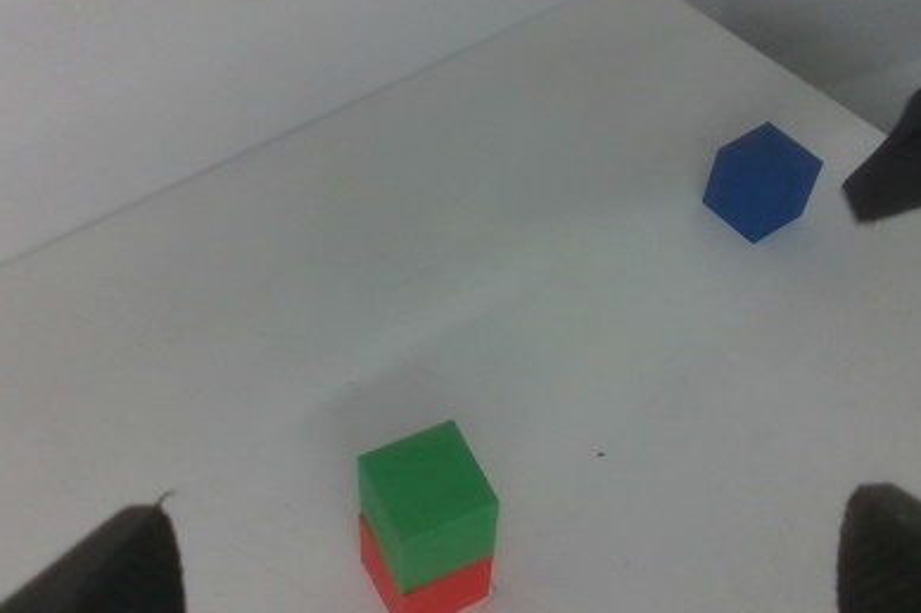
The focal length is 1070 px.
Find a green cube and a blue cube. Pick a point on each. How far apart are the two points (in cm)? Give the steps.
Green cube: at (423, 488), depth ≈ 48.8 cm
Blue cube: at (763, 179), depth ≈ 69.4 cm
Gap across the image ≈ 26.5 cm
Depth gap = 69.4 - 48.8 = 20.6 cm
Straight-line distance = √(gap across the image² + depth gap²) = √(26.5² + 20.6²) = 33.6 cm
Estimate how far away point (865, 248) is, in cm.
72.3
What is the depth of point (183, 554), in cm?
58.0
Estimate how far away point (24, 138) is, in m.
0.653
